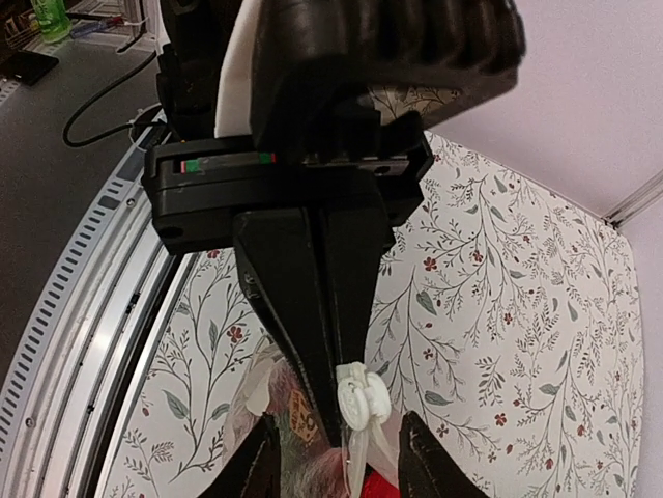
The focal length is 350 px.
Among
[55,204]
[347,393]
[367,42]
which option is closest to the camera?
[367,42]

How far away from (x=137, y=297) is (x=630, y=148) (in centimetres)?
78.3

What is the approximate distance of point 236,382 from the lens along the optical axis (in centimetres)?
31.3

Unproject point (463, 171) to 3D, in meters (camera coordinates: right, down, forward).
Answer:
(0.198, -0.113, 0.503)

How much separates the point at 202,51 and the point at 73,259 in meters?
0.290

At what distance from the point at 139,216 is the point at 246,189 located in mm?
334

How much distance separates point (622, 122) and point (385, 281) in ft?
1.608

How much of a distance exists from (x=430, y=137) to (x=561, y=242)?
0.902 feet

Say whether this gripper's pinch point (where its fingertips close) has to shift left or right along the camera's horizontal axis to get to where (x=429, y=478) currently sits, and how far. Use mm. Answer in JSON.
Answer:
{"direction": "right", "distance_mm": 18}

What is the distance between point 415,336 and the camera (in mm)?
371

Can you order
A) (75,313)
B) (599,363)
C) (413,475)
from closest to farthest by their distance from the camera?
(413,475), (75,313), (599,363)

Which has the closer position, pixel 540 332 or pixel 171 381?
pixel 171 381

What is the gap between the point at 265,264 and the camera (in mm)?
98

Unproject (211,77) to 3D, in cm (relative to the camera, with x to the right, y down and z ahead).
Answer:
(-12.0, -16.7, 30.9)

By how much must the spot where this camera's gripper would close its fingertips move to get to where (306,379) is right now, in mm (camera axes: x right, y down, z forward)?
(-9, -12, 9)

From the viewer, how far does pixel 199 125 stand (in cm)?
36.0

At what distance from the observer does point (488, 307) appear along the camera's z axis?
0.406 meters

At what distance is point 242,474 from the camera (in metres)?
0.062

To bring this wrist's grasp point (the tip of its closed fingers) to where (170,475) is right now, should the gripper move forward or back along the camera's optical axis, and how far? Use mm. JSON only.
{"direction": "forward", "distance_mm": 164}

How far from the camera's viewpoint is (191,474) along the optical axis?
263 millimetres

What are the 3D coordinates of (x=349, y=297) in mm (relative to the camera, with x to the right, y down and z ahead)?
(5, 15, 103)

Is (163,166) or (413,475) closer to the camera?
(413,475)

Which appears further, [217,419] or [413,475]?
[217,419]

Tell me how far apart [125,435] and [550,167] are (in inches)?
29.46

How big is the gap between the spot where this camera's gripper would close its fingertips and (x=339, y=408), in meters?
0.007

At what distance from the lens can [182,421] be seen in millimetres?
284

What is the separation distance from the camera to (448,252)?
1.409 ft
